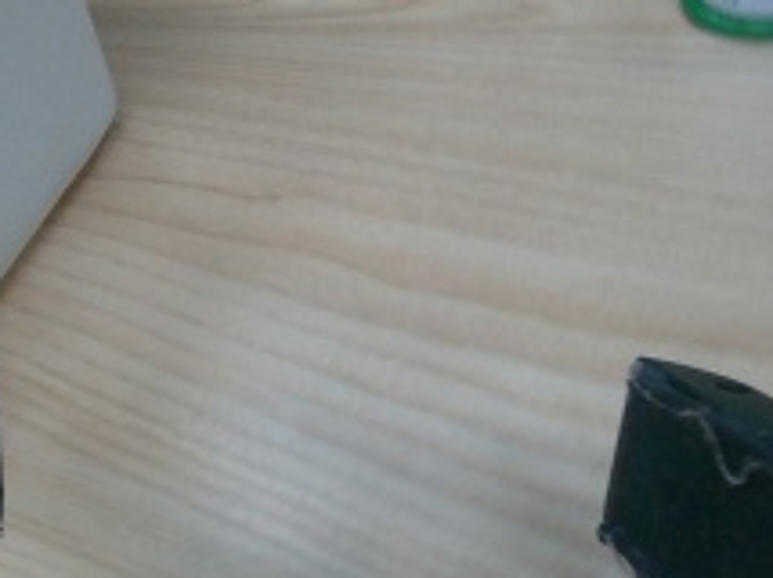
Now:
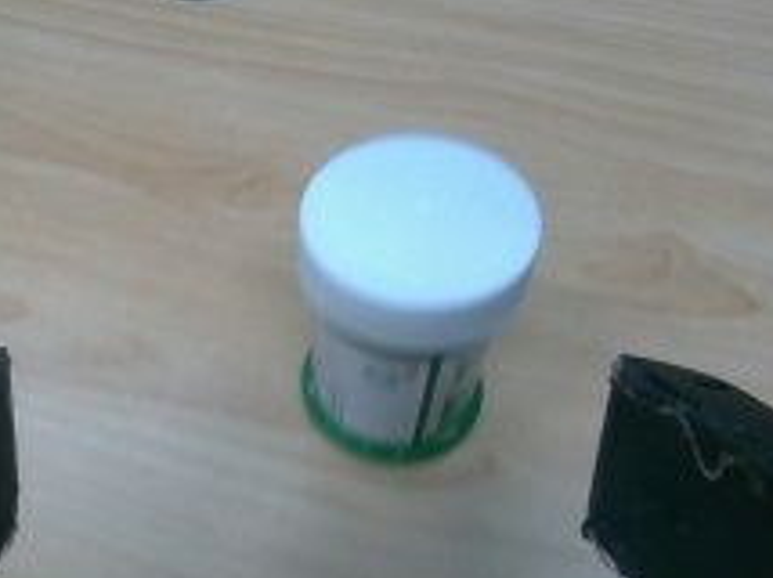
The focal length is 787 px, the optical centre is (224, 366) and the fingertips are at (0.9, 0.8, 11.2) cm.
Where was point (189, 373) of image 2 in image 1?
[575, 15]
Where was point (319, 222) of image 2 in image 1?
out of view
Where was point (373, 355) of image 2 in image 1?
out of view
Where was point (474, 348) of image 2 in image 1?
out of view
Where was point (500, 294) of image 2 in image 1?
out of view
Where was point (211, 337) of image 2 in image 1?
out of view
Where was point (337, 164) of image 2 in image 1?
out of view
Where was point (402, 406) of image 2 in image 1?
out of view
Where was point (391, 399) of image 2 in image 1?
out of view
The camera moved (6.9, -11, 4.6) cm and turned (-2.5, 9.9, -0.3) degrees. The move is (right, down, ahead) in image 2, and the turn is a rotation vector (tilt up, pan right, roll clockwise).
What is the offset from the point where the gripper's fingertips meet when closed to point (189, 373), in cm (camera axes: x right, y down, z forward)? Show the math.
In image 1: (575, 15)
Lens distortion: small
Corrected for the turn = (575, 15) rotated by (2.5, -9.9, 0.3) degrees = (429, -3)
Shift in y = -3 - 373 = -376 px
Pixels from centre = -3 - 366 = -369 px
Depth = (focal length × move down - pixels from centre × move ahead) / shift = (787 × (-11) - (-369) × 4.6) / (-376) = (-8657 - (-1697.4)) / (-376) = -6959.6 / (-376) = 18.5 cm
Right of the camera = (x - centre x) × depth / focal length = (189 - 224) × 18.5 / 787 = -0.8 cm
Down from the camera = (y - centre y) × depth / focal length = (373 - 366) × 18.5 / 787 = 0.2 cm
From the fingertips = (right, down, depth) - fingertips = (-0.8, 0.2, 18.5) - (0.9, 0.8, 11.2) = (-1.7, -0.6, 7.3) cm
Would the fingertips close on that exact spot? no
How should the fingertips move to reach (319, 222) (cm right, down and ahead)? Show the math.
In image 1: out of view, so can't triangulate
Depth ≈ 13.2 cm
Right of the camera = (x - centre x) × depth / focal length = (319 - 224) × 13.2 / 787 = 1.6 cm
Down from the camera = (y - centre y) × depth / focal length = (222 - 366) × 13.2 / 787 = -2.4 cm
From the fingertips = (right, down, depth) - fingertips = (1.6, -2.4, 13.2) - (0.9, 0.8, 11.2) = (0.7, -3.2, 2.0) cm
Would the fingertips close on that exact spot? no
